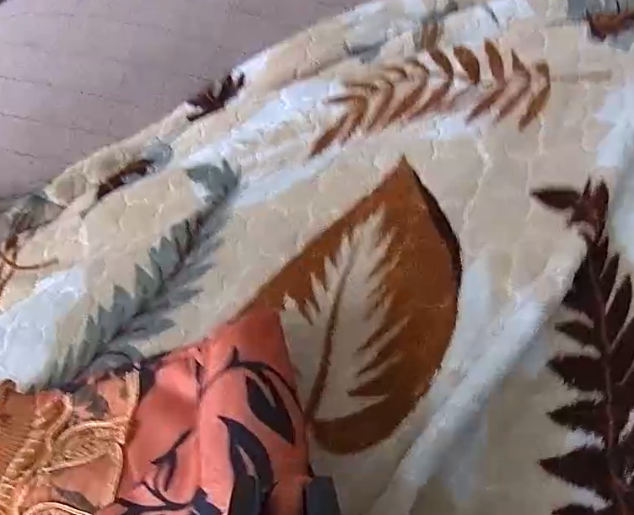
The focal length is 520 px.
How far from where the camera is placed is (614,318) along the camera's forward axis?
0.192m

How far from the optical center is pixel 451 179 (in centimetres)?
27.9

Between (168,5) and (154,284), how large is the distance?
26.2 cm

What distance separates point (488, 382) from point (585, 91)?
21.1cm

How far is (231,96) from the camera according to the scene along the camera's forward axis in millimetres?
415

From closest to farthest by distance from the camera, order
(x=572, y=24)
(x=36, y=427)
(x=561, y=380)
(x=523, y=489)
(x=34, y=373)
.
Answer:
(x=523, y=489) < (x=561, y=380) < (x=36, y=427) < (x=34, y=373) < (x=572, y=24)

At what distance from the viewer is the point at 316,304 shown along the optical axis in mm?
252

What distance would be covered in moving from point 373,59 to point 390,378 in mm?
274

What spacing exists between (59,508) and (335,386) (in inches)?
5.69

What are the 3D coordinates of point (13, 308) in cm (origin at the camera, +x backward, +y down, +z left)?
(-33.6, 3.0, 22.4)

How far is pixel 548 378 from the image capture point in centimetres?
18.7

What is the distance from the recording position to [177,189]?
0.354m

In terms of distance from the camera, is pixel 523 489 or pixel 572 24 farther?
pixel 572 24

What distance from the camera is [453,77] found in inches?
13.63

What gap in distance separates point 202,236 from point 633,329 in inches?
9.55

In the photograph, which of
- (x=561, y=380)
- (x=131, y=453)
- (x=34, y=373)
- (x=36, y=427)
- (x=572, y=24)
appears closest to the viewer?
(x=561, y=380)

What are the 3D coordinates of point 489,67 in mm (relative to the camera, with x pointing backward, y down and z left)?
(-341, -139, -123)

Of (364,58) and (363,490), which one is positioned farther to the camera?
(364,58)

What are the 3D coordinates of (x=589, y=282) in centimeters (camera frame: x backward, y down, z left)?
(-20.8, 0.7, -12.1)

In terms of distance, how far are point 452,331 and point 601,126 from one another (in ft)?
0.523

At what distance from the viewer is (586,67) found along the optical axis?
30.7 cm

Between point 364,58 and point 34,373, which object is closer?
point 34,373

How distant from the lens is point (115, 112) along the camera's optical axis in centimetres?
42.4
